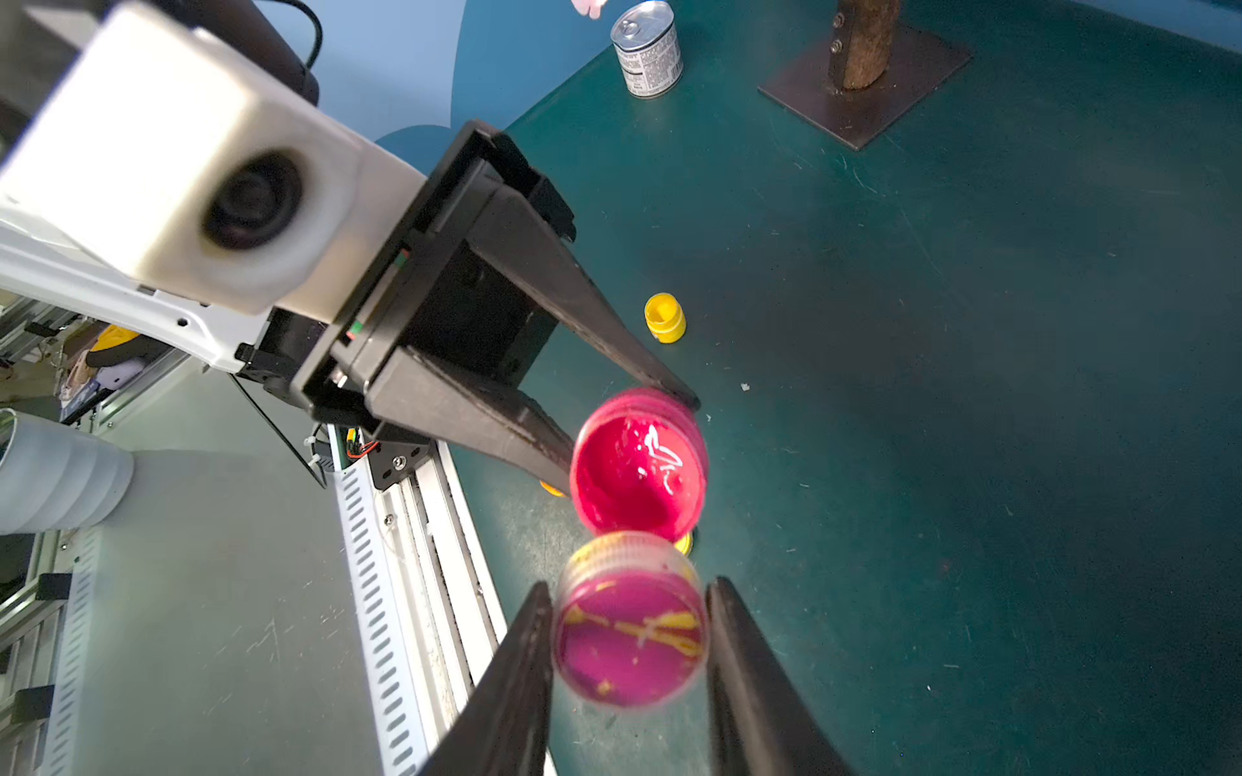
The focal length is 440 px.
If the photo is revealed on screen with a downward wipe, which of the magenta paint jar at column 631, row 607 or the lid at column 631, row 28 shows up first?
The lid
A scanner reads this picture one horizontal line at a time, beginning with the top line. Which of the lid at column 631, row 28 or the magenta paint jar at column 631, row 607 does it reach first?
The lid
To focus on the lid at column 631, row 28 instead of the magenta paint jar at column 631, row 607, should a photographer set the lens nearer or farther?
Farther
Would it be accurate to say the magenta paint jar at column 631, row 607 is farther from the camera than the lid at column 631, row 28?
No
